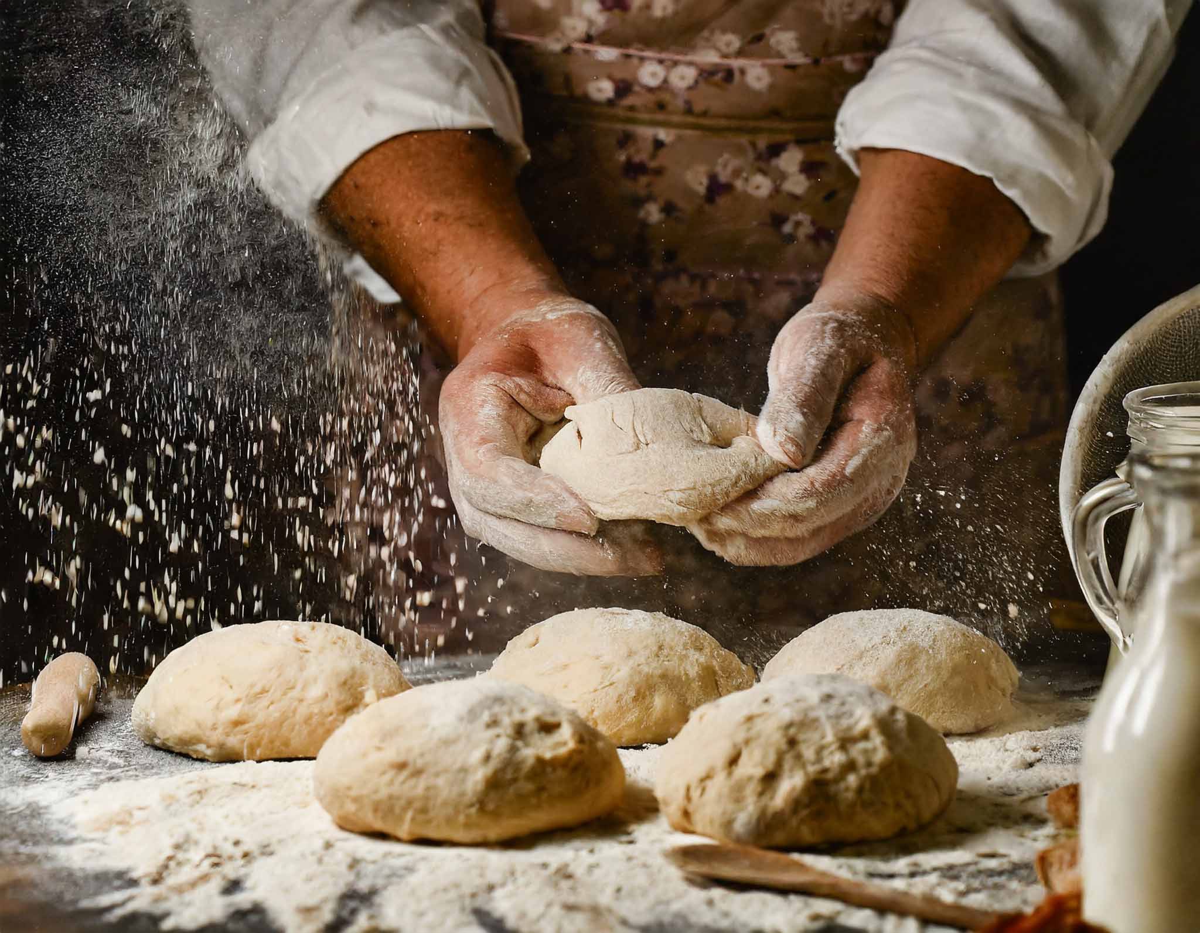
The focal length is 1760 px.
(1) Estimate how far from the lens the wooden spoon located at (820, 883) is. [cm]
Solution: Around 63.1 cm.
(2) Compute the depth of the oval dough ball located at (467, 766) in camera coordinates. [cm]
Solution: Depth: 69.2 cm.
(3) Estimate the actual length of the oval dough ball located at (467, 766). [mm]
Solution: My estimate is 121 mm.
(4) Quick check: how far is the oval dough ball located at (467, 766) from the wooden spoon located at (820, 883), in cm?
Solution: It comes to 14.8 cm.
